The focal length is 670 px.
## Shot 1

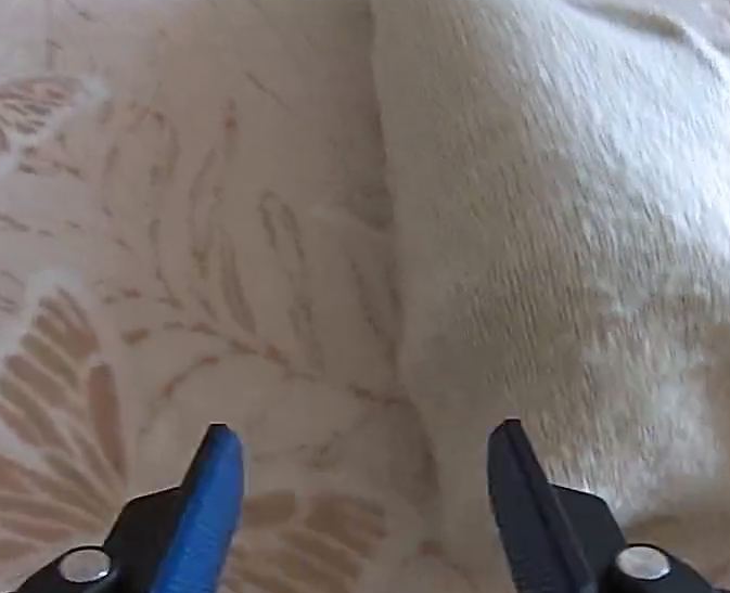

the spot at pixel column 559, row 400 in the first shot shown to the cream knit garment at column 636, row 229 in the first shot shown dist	56 mm
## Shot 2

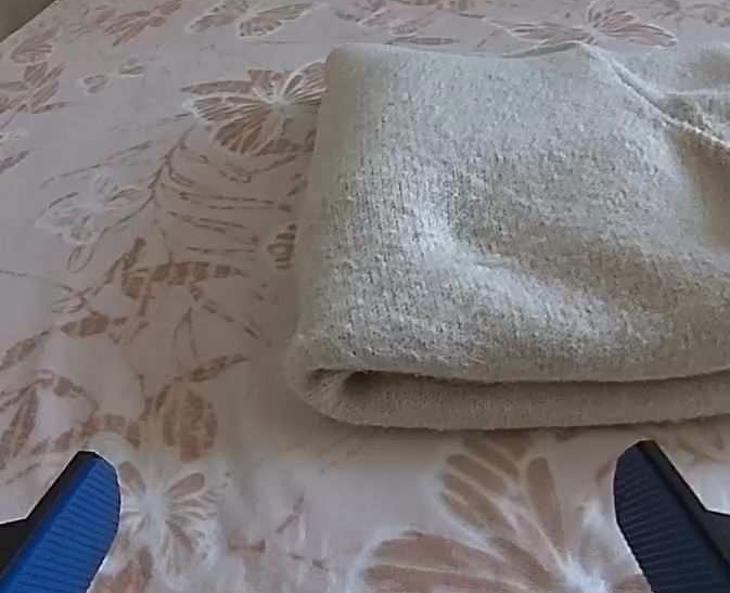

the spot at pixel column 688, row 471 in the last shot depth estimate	220 mm
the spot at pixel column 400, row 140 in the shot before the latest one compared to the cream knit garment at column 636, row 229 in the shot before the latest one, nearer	the cream knit garment at column 636, row 229 in the shot before the latest one
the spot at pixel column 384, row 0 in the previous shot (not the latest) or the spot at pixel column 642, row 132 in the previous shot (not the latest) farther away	the spot at pixel column 384, row 0 in the previous shot (not the latest)
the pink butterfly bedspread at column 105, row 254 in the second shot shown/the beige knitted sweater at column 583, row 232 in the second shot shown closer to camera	the beige knitted sweater
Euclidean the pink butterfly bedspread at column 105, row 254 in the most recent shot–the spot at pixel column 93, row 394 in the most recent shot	101 mm
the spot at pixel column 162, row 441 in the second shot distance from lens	254 mm
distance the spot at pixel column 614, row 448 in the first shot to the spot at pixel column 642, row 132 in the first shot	106 mm
